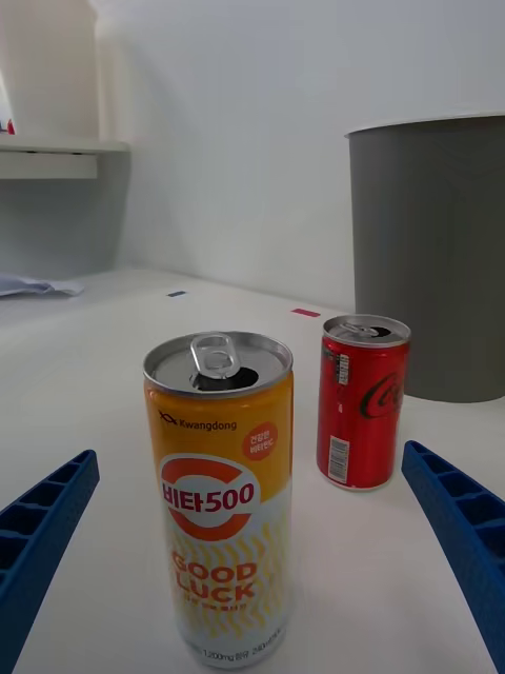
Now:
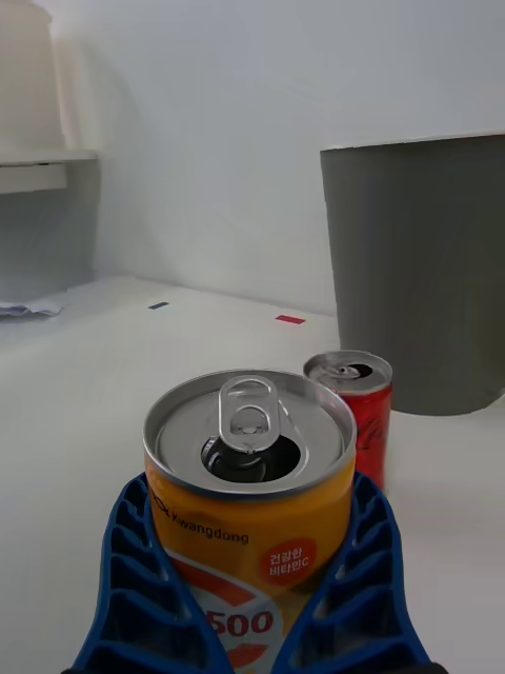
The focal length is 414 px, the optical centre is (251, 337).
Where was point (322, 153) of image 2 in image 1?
[349, 136]
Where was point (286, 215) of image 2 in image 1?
[309, 210]
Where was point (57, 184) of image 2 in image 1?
[87, 174]
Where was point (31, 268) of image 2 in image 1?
[54, 256]
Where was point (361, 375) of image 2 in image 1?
[379, 334]
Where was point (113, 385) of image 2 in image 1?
[129, 357]
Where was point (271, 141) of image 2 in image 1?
[300, 137]
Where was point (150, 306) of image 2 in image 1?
[168, 294]
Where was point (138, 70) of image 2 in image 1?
[175, 66]
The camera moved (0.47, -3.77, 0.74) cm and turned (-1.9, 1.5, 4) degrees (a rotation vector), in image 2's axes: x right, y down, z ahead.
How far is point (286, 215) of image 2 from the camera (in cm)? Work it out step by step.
Match in image 1: (309, 210)
Lens distortion: small
Corrected for the turn = (309, 210) rotated by (1.9, -1.5, -4) degrees = (289, 192)
Parallax in y = 192 − 215 = -23 px
Pixels from centre = 192 − 337 = -145 px
Depth = (focal length × move down − pixels from centre × move ahead) ÷ parallax = (414 × (-3.77) − (-145) × 0.74) ÷ (-23) = (-1560.78 − (-107.3)) ÷ (-23) = -1453.48 ÷ (-23) = 63.2 cm
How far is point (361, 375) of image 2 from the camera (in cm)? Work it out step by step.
Match in image 1: (379, 334)
Lens distortion: small
Corrected for the turn = (379, 334) rotated by (1.9, -1.5, -4) degrees = (366, 312)
Parallax in y = 312 − 375 = -63 px
Pixels from centre = 312 − 337 = -25 px
Depth = (focal length × move down − pixels from centre × move ahead) ÷ parallax = (414 × (-3.77) − (-25) × 0.74) ÷ (-63) = (-1560.78 − (-18.5)) ÷ (-63) = -1542.28 ÷ (-63) = 24.5 cm
